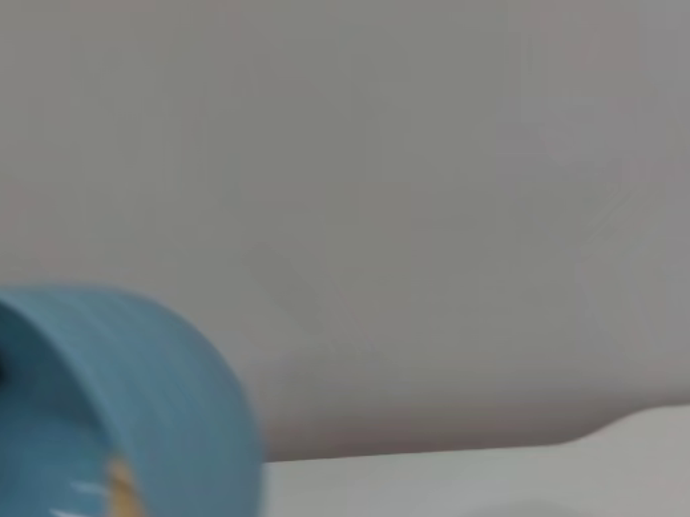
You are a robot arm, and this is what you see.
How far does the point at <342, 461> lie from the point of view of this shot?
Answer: 60.2cm or so.
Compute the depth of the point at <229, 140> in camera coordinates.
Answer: I'd say 47.6cm.
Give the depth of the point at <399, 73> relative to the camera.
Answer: Roughly 41.8cm.
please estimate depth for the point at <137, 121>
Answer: Roughly 48.6cm from the viewpoint.
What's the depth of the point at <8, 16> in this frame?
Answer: Approximately 46.6cm.
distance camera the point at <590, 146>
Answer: The point at <590, 146> sits about 41.3cm away.
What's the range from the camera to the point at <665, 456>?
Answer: I'd estimate 46.8cm.
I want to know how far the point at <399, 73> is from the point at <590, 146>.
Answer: My estimate is 10.5cm.
